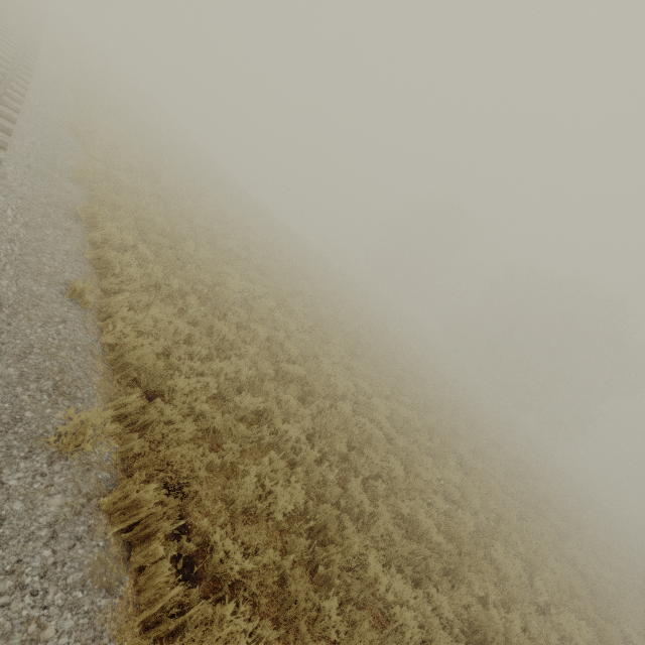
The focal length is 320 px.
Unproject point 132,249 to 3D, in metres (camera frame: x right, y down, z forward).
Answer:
(-4.76, -1.83, 8.09)

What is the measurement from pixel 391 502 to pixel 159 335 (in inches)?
226

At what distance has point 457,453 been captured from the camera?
14.5 m

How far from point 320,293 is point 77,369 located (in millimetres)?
15077

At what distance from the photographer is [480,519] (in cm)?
1024

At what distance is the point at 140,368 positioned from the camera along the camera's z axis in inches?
205

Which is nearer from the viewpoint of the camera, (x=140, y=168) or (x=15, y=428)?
(x=15, y=428)

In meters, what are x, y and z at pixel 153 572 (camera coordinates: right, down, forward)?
(-1.74, 2.58, 3.33)

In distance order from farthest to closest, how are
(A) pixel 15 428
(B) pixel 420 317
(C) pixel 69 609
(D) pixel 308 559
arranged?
(B) pixel 420 317 > (D) pixel 308 559 > (A) pixel 15 428 > (C) pixel 69 609

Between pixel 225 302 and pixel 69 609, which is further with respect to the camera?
pixel 225 302

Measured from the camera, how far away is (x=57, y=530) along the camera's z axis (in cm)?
288

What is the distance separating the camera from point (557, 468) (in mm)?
30141

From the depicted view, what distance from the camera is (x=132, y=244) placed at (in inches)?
316

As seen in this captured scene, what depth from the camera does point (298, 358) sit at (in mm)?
10156

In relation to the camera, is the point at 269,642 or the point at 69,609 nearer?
the point at 69,609

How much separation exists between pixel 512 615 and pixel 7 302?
1107 centimetres

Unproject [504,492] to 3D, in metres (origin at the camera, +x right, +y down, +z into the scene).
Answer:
(7.54, 7.04, 13.37)

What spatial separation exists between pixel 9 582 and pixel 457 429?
652 inches

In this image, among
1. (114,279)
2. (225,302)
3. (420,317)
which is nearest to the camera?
(114,279)

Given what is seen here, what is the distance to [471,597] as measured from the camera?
6.57 m
